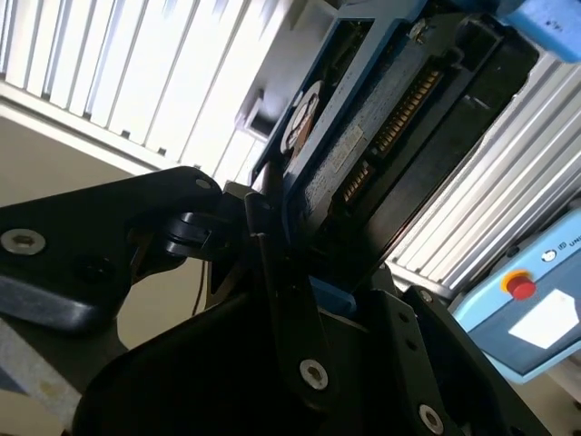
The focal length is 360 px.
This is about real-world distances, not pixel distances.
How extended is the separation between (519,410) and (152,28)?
0.378 m

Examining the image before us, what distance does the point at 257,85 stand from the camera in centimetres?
35.1

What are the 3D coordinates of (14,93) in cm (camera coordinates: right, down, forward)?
(-27.5, -12.4, 35.7)

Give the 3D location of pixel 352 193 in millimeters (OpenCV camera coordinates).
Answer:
(19, -7, 109)

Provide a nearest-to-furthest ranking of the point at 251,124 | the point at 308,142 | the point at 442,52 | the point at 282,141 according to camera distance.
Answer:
the point at 442,52 < the point at 308,142 < the point at 282,141 < the point at 251,124

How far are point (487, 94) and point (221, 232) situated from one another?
8.0cm

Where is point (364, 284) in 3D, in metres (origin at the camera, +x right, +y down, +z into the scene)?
(0.025, 0.022, 0.118)

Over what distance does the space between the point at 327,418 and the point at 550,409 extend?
2916 mm

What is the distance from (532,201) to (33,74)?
566 mm

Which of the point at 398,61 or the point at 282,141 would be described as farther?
the point at 282,141

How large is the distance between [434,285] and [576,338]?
0.733 ft

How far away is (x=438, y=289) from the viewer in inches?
19.57

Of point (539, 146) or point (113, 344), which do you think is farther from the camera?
point (539, 146)

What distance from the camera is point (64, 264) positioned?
0.219 feet

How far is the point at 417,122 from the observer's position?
0.096 metres

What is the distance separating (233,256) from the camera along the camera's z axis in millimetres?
113

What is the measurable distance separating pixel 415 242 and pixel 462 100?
39.3 centimetres

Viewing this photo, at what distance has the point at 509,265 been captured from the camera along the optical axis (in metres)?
0.434

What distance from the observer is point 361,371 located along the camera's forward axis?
0.277 feet

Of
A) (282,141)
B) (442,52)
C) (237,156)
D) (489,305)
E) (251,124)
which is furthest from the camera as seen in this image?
(489,305)

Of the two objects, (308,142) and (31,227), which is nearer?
(31,227)

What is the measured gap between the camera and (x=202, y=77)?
1.160ft

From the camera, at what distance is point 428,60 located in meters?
0.094
